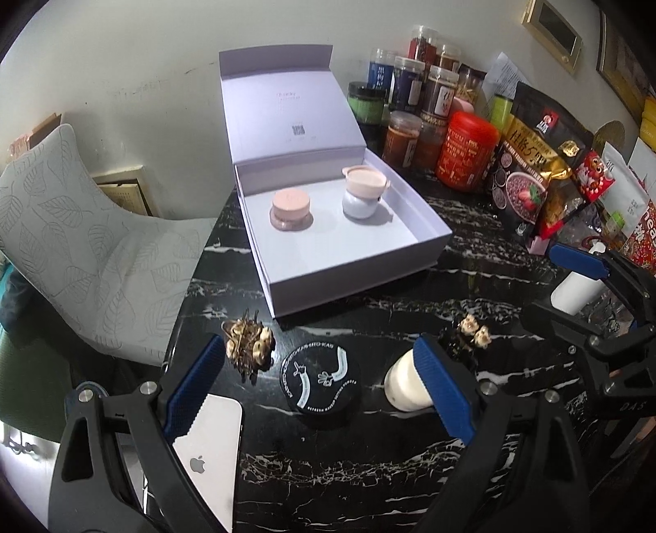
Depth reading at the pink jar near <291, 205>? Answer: I'd say 321 millimeters.
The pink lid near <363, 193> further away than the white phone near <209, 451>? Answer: yes
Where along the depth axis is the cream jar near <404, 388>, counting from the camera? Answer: It's 175 millimeters away.
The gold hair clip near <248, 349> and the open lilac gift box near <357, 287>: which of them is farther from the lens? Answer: The open lilac gift box is deeper.
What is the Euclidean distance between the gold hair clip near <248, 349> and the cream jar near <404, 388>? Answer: roughly 139 millimeters
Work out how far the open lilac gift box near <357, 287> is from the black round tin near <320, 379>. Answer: I'd say 119 millimeters.
